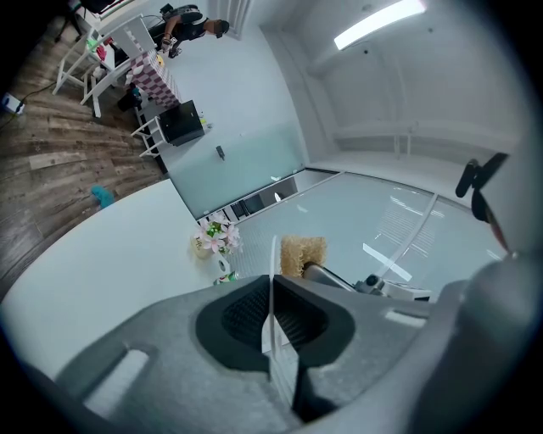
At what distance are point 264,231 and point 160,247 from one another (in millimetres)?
804

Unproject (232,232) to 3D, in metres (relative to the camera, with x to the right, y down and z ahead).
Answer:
(-0.146, 0.078, 0.479)

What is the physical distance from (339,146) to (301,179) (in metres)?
1.285

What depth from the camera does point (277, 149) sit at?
211.1cm

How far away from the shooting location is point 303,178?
257.7 centimetres

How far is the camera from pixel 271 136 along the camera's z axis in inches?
78.76

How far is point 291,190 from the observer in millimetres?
2566

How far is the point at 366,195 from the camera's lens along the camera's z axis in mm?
975

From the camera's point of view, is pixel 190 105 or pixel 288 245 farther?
pixel 190 105

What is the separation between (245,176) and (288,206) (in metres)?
1.159

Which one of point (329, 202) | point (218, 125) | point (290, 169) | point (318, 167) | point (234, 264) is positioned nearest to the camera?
point (234, 264)

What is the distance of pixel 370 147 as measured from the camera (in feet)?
6.494

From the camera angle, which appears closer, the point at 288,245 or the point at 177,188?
the point at 288,245

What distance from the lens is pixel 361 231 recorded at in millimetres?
694

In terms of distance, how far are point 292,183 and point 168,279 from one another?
2.480 m

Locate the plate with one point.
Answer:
(271, 264)

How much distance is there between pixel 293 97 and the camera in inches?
74.18

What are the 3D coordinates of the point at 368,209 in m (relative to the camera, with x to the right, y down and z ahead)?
(0.733, -0.020, 0.825)
